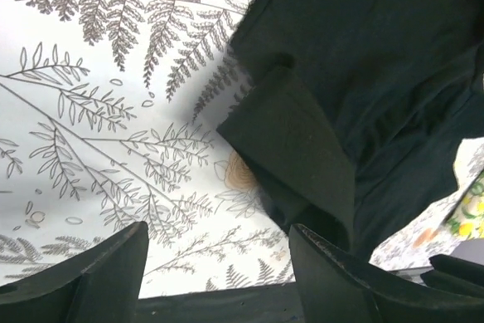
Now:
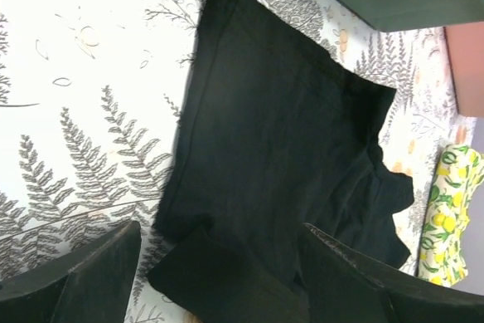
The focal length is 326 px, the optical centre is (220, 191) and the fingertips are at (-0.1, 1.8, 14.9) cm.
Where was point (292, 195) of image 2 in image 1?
[374, 71]
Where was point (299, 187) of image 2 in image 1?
[385, 65]
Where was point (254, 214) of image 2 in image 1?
[330, 73]
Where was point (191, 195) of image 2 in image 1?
[276, 21]
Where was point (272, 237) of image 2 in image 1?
[338, 105]
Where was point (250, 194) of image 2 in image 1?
[334, 49]
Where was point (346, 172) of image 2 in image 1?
[441, 68]
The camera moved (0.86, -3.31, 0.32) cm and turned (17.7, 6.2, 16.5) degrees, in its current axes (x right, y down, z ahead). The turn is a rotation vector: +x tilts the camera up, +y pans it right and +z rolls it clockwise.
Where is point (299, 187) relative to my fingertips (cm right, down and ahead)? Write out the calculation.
Match in image 1: (385, 65)
Lens distortion: small
Without the rotation = (385, 65) rotated by (-17.7, -6.2, -16.5) degrees = (308, 142)
Shift in y = 142 - 187 = -45 px
Pixels from centre = 142 - 191 = -49 px
Depth = (focal length · move down - pixels from centre · move ahead) / shift = (326 · (-3.31) - (-49) · 0.32) / (-45) = (-1079.06 - (-15.68)) / (-45) = -1063.38 / (-45) = 23.6 cm
Right of the camera = (x - centre x) · depth / focal length = (299 - 220) · 23.6 / 326 = 5.7 cm
Down from the camera = (y - centre y) · depth / focal length = (187 - 191) · 23.6 / 326 = -0.3 cm
From the fingertips = (right, down, depth) - fingertips = (5.7, -0.3, 23.6) - (-0.1, 1.8, 14.9) = (5.8, -2.1, 8.7) cm
Between the fingers? no
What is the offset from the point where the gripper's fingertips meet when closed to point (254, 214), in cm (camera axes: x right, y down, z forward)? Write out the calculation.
Match in image 1: (330, 73)
Lens distortion: small
Without the rotation = (330, 73) rotated by (-17.7, -6.2, -16.5) degrees = (266, 160)
Shift in y = 160 - 214 = -54 px
Pixels from centre = 160 - 191 = -31 px
Depth = (focal length · move down - pixels from centre · move ahead) / shift = (326 · (-3.31) - (-31) · 0.32) / (-54) = (-1079.06 - (-9.92)) / (-54) = -1069.14 / (-54) = 19.8 cm
Right of the camera = (x - centre x) · depth / focal length = (254 - 220) · 19.8 / 326 = 2.1 cm
Down from the camera = (y - centre y) · depth / focal length = (214 - 191) · 19.8 / 326 = 1.4 cm
From the fingertips = (right, down, depth) - fingertips = (2.1, 1.4, 19.8) - (-0.1, 1.8, 14.9) = (2.2, -0.4, 4.9) cm
Between the fingers? no
